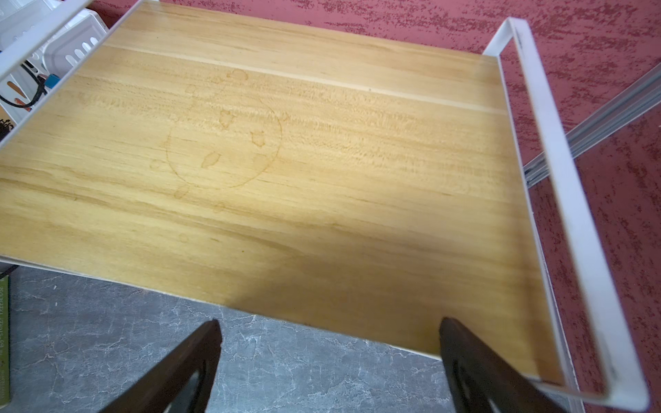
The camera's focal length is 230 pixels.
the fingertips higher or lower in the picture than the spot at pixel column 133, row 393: higher
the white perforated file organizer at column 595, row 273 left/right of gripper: right
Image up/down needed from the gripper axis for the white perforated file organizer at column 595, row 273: up
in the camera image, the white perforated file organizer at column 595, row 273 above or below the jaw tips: above
